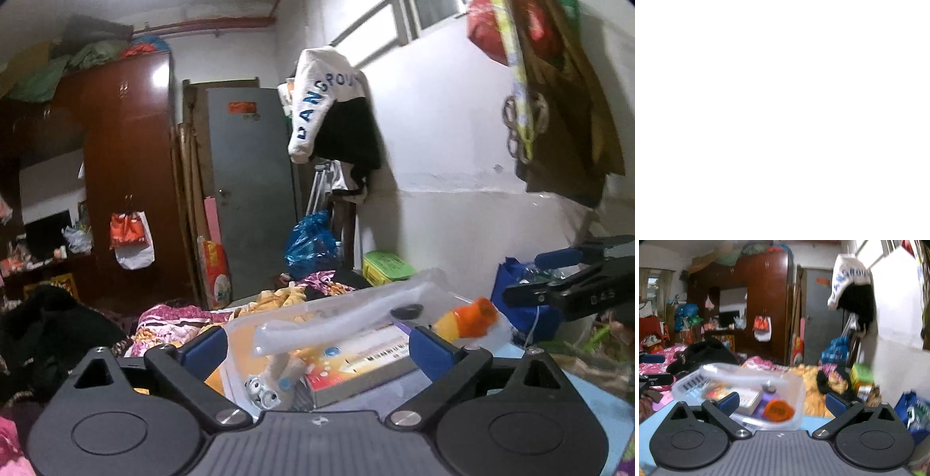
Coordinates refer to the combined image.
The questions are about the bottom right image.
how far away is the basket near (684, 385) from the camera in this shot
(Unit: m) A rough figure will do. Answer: 0.26 m.
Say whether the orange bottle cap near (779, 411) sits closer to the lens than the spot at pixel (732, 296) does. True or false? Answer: True.
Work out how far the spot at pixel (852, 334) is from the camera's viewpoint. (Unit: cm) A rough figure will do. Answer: 150 cm.
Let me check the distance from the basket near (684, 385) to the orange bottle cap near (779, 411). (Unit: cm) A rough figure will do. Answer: 24 cm.
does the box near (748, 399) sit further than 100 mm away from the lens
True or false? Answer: True.
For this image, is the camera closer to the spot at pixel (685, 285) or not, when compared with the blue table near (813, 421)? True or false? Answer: False.
